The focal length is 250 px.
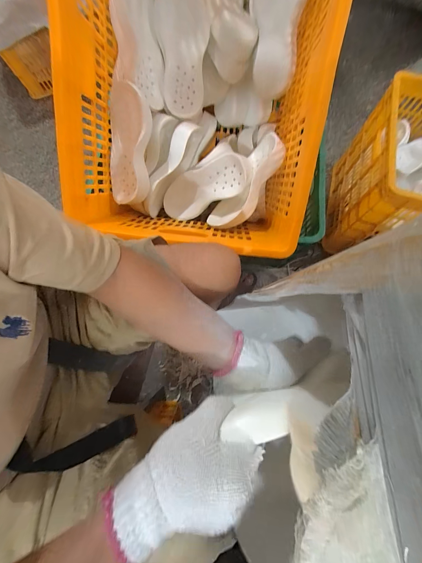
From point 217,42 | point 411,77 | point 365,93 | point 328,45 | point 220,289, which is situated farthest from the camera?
point 365,93

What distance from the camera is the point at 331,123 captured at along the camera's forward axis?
1300mm

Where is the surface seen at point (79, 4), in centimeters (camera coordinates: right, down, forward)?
(-23.8, -50.4, 41.7)

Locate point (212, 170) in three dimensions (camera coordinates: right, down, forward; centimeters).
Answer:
(0.4, -28.8, 62.1)

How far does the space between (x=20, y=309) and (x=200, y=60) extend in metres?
0.645

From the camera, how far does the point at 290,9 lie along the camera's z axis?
1.889ft

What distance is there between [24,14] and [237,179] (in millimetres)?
1011

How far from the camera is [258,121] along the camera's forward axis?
0.690 m

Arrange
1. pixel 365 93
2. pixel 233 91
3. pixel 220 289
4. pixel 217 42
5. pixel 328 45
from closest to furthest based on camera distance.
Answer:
pixel 220 289 → pixel 328 45 → pixel 217 42 → pixel 233 91 → pixel 365 93

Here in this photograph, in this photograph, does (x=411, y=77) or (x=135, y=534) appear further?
(x=411, y=77)

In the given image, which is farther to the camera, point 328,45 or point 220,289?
point 328,45

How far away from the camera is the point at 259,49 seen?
0.544 metres

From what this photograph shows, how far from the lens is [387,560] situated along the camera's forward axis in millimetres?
119

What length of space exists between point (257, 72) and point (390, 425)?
2.447 feet

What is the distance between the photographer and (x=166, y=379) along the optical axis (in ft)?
3.219

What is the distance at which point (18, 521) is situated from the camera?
449mm

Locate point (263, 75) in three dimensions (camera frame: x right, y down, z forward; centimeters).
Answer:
(12.9, -51.2, 58.0)

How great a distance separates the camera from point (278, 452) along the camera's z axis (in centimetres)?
57.7

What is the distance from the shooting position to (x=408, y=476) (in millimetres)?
112

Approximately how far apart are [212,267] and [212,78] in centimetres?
53.5

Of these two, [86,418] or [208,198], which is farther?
[208,198]

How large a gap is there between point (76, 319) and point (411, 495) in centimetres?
39.9

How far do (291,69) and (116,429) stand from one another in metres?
0.860
